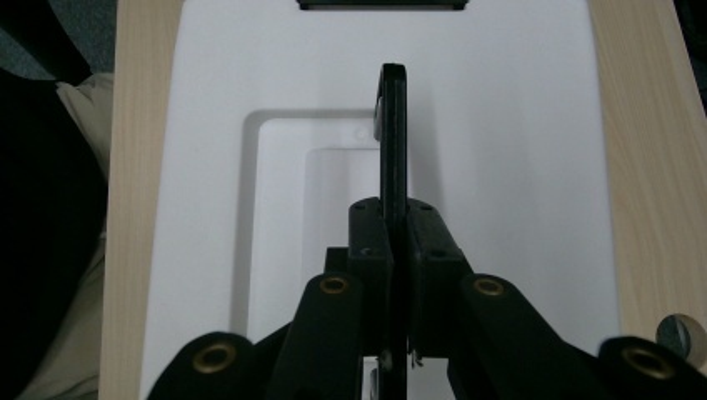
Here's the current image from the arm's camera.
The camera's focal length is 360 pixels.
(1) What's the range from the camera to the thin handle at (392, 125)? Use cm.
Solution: Depth: 9.2 cm.
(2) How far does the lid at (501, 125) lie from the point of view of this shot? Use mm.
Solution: The depth is 125 mm.
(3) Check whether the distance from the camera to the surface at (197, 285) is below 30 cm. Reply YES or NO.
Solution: YES
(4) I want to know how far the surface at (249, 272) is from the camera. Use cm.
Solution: Roughly 12.2 cm from the viewpoint.
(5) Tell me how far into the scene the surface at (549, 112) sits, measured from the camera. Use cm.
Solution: 12.3 cm or so.
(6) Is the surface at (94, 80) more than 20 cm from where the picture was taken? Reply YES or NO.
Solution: YES
